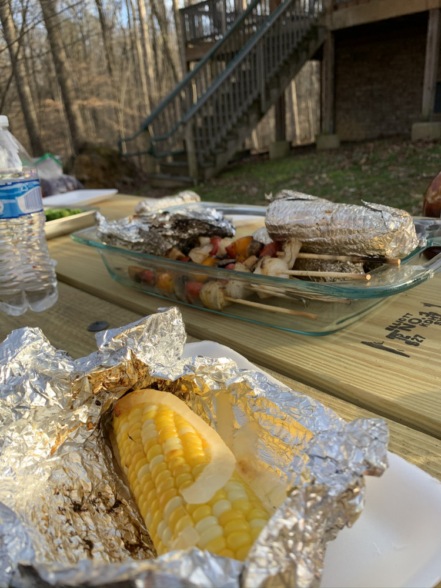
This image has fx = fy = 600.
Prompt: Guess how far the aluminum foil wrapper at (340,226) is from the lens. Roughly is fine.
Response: About 644 millimeters.

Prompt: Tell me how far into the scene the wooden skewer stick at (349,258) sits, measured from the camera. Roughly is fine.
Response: About 647 millimeters.

